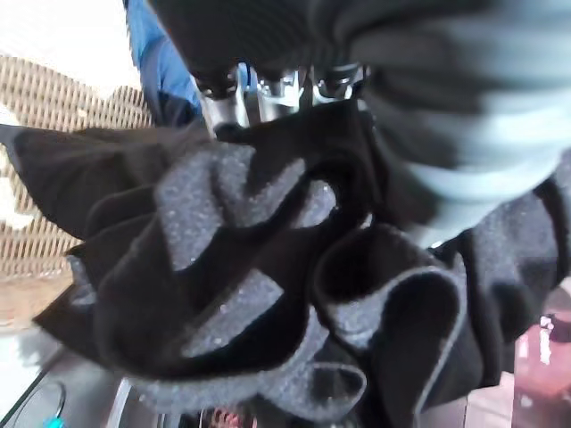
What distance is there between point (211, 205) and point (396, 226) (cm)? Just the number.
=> 5.5
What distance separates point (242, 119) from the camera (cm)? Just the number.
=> 11.9
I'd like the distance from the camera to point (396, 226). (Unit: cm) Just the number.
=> 8.5
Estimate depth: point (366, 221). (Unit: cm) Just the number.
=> 8.1
